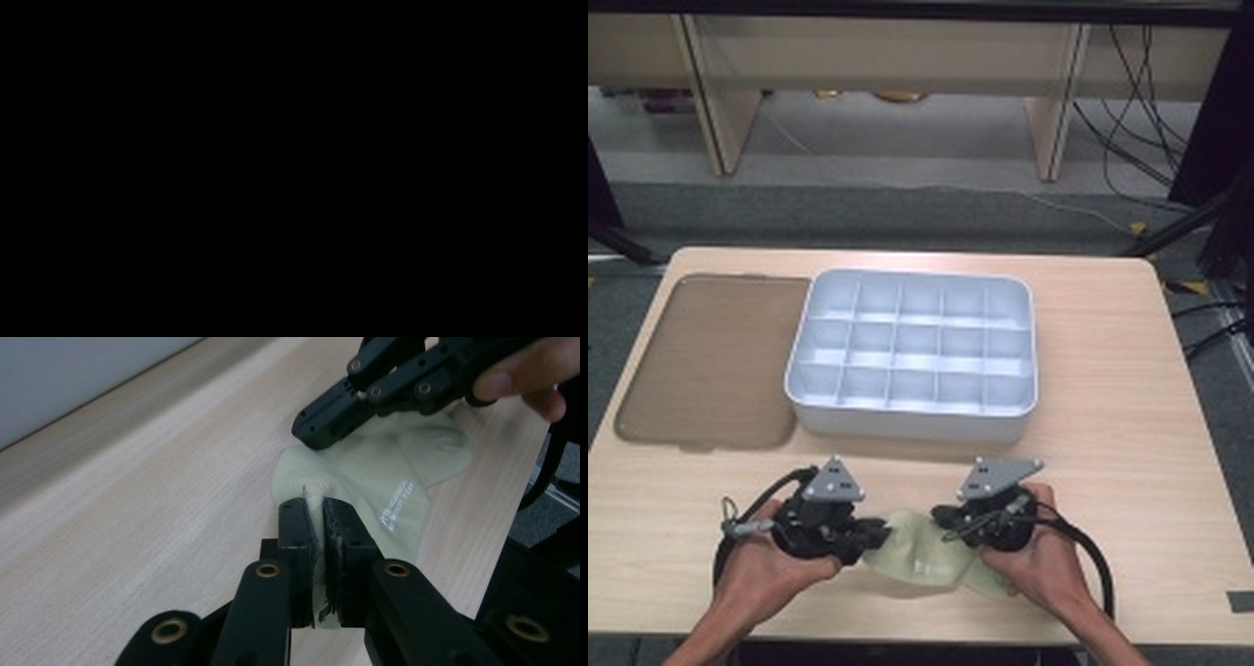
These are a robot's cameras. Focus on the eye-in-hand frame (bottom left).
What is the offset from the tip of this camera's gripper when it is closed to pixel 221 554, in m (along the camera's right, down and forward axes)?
(-0.044, 0.020, 0.035)

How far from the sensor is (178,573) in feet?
0.460

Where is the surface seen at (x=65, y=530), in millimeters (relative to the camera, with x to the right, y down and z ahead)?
(-107, 14, 140)

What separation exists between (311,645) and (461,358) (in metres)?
0.142

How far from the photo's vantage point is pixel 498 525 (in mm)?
184

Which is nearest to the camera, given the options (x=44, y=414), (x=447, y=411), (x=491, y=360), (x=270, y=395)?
(x=491, y=360)

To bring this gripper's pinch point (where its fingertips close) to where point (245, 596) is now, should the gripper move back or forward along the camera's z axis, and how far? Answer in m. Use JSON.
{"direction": "back", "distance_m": 0.053}

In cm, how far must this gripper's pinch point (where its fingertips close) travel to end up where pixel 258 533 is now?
5.2

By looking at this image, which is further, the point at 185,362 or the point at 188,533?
the point at 185,362

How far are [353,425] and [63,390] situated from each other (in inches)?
5.97

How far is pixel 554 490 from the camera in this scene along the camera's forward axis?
105.0 centimetres

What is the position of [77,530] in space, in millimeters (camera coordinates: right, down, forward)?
(-101, 14, 141)

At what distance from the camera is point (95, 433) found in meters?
0.165

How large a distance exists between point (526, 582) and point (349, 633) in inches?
13.86

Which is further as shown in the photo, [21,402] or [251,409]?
[251,409]

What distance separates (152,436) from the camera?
17.0cm

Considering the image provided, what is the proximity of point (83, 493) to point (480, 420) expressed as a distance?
26.8 cm

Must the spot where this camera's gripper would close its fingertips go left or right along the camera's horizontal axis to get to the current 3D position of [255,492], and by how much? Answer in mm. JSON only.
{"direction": "left", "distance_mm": 29}

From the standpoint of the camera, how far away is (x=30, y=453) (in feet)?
0.505

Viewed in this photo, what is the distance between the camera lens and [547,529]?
98.7 centimetres

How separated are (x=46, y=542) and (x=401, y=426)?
0.212 metres

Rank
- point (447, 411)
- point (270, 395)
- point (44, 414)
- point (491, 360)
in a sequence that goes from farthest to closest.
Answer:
point (447, 411) → point (270, 395) → point (44, 414) → point (491, 360)

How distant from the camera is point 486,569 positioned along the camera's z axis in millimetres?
169

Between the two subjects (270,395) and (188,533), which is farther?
(270,395)

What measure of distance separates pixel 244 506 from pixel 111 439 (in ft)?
0.277

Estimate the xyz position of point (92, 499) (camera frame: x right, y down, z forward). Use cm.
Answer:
(-9.9, -0.1, 14.9)

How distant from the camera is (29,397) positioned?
0.461ft
